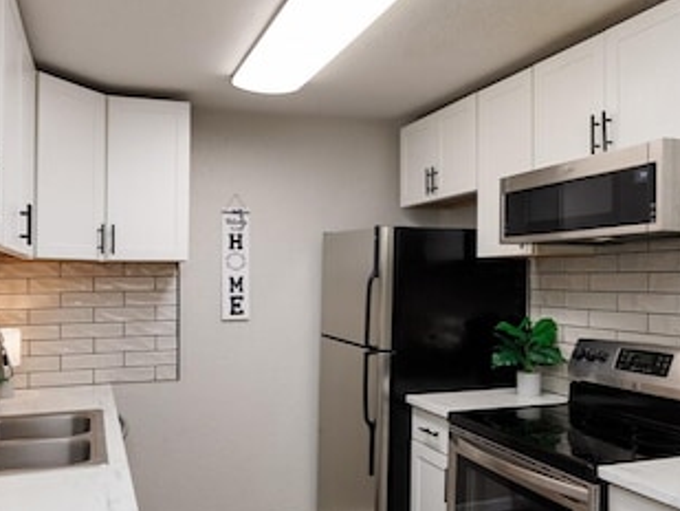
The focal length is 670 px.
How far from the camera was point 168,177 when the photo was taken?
10.3 ft

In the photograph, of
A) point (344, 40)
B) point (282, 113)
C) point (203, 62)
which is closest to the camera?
point (344, 40)

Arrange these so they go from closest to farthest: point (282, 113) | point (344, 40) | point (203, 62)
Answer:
point (344, 40)
point (203, 62)
point (282, 113)

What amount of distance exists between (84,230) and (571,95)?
2.05 m

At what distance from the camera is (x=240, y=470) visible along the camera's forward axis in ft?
11.5

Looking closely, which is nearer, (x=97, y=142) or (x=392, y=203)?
(x=97, y=142)

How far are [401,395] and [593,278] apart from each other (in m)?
0.94

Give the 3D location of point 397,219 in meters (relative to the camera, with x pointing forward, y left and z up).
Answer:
(3.91, -0.32, 0.20)

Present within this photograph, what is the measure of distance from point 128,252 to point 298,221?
0.99 m

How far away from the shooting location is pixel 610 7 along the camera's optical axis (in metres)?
2.34

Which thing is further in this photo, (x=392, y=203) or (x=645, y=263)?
(x=392, y=203)

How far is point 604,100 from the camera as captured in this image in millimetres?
2375

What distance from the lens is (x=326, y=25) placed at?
7.38 ft

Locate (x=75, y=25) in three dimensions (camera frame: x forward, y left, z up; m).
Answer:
(2.40, 0.93, 0.80)

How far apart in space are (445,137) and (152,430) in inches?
81.9

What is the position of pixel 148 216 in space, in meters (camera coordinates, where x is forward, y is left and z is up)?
(3.09, 0.89, 0.17)

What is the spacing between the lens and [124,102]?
310cm

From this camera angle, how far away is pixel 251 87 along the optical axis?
2.90m

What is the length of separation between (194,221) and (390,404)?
4.63ft

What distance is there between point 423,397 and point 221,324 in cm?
121

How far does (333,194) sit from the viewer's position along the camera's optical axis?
3.76 metres

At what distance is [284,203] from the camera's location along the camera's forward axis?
12.0ft

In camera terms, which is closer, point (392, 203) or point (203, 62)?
point (203, 62)
